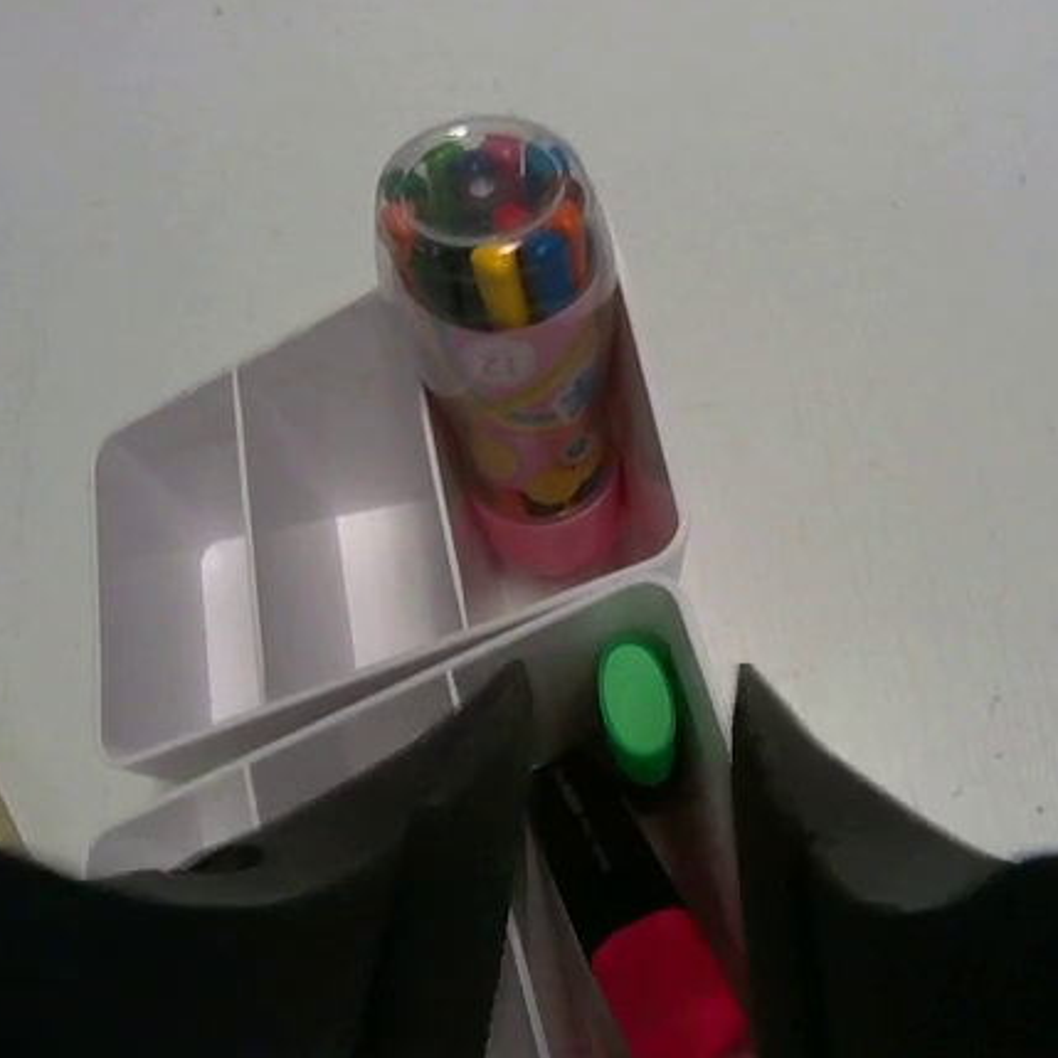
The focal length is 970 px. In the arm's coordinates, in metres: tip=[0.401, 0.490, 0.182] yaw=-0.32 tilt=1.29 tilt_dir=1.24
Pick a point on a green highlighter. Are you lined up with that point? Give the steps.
Green highlighter: at (635, 681)
Spot straight below the gripper: (631, 765)
Offset right in the image ≈ 0.000 m
Offset up in the image ≈ 0.017 m
Image right, in the arm's axes = (cos(yaw), sin(yaw)) = (cos(-0.32), sin(-0.32)) = (0.949, -0.315)
Image up, in the arm's axes = (-sin(yaw), cos(yaw)) = (0.315, 0.949)
Move = offset right * image right + offset up * image up = 0.000 * (0.949, -0.315) + 0.017 * (0.315, 0.949) = (0.005, 0.016) m
Goal = tip + move = (0.401, 0.490) + (0.005, 0.016) = (0.406, 0.506) m
Distance to move = sqrt(0.005^2 + 0.016^2) = 0.017 m
Lined up (within 0.02 m)? 0.017 < 0.02, so yes
